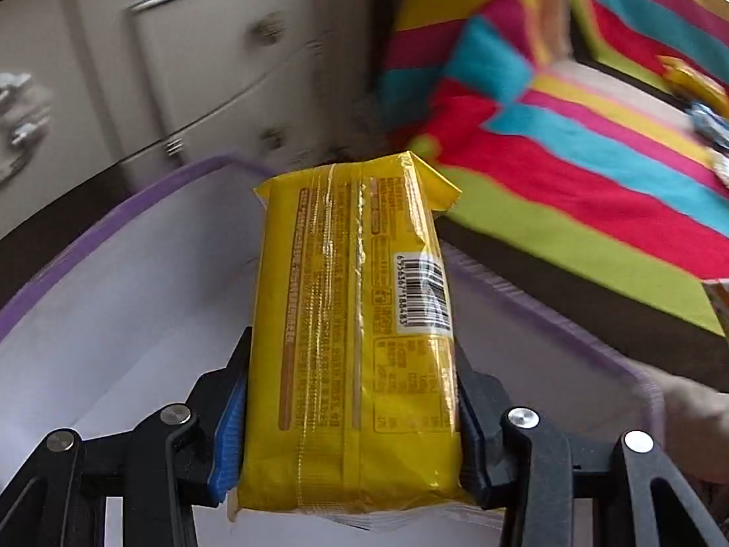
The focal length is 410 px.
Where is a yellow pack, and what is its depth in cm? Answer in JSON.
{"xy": [352, 383], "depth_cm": 8.6}
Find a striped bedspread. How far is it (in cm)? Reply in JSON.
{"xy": [573, 167], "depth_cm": 27.8}
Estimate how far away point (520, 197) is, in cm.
25.5
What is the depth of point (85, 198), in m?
0.25
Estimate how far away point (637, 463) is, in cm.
5.6
